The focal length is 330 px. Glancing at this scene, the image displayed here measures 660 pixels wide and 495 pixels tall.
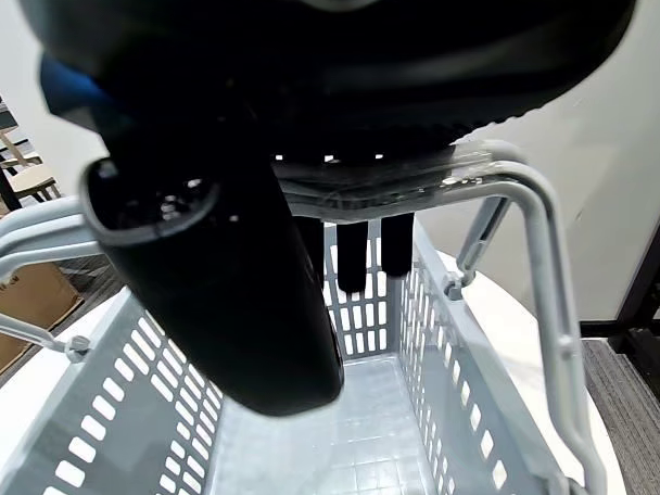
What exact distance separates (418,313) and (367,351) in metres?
0.138

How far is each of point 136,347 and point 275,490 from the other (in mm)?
192

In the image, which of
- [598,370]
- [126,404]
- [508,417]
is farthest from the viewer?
[598,370]

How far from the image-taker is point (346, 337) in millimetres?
420

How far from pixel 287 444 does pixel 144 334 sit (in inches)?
7.48

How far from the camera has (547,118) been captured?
55.8cm

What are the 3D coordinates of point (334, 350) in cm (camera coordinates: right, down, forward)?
(0.1, 2.7, 8.4)

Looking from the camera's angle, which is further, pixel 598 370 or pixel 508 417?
pixel 598 370

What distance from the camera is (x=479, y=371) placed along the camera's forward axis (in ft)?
0.582

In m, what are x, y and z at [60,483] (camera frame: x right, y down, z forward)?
(-0.161, 0.141, 0.188)

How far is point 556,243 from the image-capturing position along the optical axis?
98 millimetres

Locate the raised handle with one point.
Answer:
(547, 267)

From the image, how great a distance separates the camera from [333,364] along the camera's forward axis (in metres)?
0.083

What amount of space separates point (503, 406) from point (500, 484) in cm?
4.8

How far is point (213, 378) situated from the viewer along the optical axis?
7.1 cm

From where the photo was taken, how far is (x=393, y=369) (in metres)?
0.398

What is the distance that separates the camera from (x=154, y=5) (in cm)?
4.6

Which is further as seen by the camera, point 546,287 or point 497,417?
point 497,417
